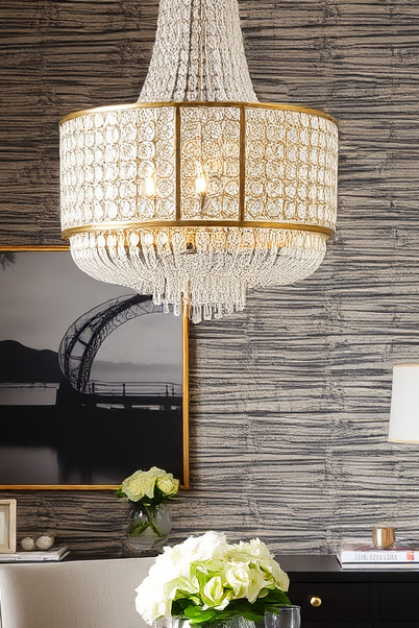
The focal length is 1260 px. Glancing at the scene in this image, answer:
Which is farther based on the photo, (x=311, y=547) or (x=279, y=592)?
(x=311, y=547)

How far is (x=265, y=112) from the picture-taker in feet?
8.45

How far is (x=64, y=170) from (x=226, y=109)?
399 millimetres

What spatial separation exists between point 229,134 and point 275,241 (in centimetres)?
24

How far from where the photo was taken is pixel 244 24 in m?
4.42

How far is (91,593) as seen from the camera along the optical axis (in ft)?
10.9

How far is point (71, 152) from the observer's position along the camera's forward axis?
2.68m

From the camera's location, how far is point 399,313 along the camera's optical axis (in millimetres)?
4369

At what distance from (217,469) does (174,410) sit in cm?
25

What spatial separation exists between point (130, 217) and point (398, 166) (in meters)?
2.05

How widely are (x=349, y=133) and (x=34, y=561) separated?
181 cm

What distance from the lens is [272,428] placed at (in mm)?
4329

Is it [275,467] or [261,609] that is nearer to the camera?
[261,609]

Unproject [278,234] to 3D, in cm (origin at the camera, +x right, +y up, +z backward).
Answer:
(14, 16, -261)

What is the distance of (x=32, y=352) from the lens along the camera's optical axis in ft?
14.3

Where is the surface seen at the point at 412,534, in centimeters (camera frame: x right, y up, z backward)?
(70, -76, -429)

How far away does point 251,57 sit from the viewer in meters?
4.44

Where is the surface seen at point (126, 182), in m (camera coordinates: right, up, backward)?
(-0.17, 0.26, -2.56)

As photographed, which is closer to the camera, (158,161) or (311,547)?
(158,161)

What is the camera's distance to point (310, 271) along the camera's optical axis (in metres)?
2.76

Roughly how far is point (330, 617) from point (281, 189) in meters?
1.74
